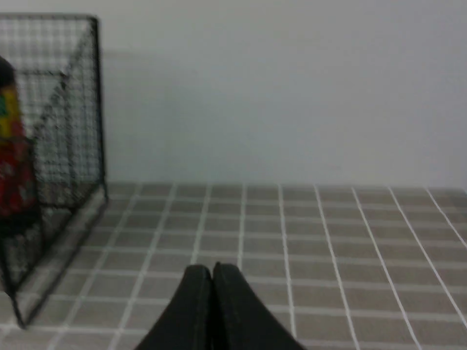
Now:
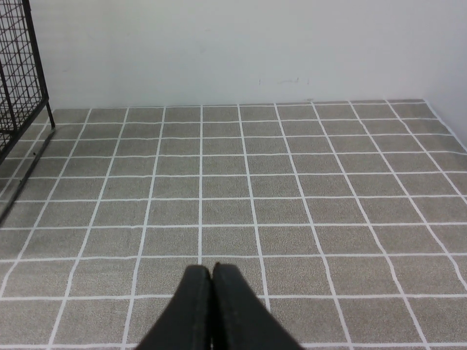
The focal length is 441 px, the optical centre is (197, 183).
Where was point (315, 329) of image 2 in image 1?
out of view
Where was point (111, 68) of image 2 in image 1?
[162, 147]
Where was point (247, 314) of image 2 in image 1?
on the gripper
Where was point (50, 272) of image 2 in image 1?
[92, 344]
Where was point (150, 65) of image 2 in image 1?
[198, 146]
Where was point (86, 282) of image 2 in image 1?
out of view
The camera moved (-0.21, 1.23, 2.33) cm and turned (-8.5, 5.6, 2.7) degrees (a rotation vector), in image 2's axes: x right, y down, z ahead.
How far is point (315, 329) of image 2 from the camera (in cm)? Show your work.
Same point in image 1: out of view, so can't triangulate
Depth by eye ~ 30.0 cm
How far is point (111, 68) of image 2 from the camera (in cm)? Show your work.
Same point in image 1: (162, 147)
Lens distortion: small
Without the rotation = (162, 147) rotated by (8.5, -5.6, -2.7) degrees = (113, 82)
Disparity in y = 82 - 68 = 14 px
Pixels from centre = 82 - 183 = -101 px
Depth = (focal length * move down - pixels from centre * move ahead) / disparity = (441 * 1.23 - (-101) * 2.33) / 14 = (542.43 - (-235.33)) / 14 = 777.76 / 14 = 55.6 cm
